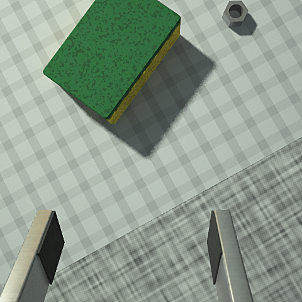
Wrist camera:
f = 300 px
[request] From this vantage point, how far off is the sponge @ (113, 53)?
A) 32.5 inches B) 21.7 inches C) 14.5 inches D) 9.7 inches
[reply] D
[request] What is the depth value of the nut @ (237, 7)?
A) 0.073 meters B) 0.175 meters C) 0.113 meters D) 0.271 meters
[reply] D
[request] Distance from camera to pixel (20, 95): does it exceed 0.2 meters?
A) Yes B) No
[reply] A
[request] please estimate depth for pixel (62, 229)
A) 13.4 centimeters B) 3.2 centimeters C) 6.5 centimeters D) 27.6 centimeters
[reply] D
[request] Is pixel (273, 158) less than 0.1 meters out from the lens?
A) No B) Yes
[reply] A
